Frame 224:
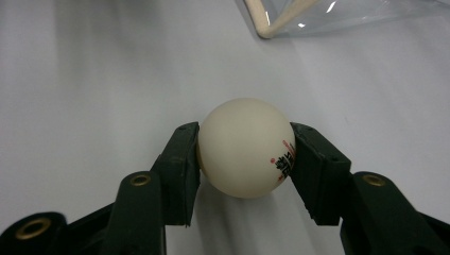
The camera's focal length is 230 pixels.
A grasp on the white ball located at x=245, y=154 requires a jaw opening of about 3.2 cm.
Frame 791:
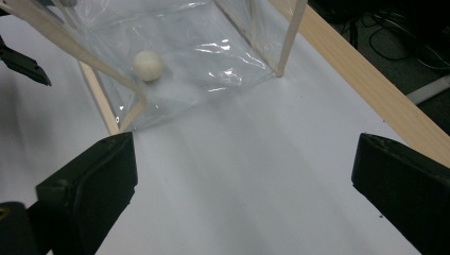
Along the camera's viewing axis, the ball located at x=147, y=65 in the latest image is 30.6 cm out.
